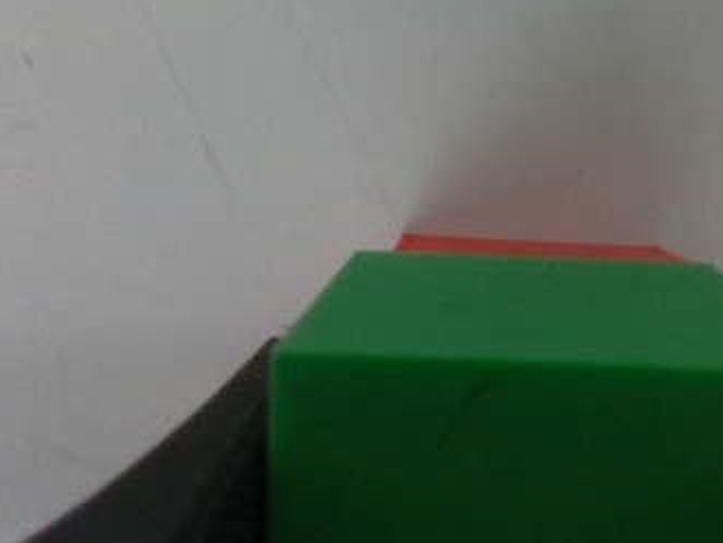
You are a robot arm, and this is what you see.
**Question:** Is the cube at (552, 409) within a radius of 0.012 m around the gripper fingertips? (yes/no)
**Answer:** No

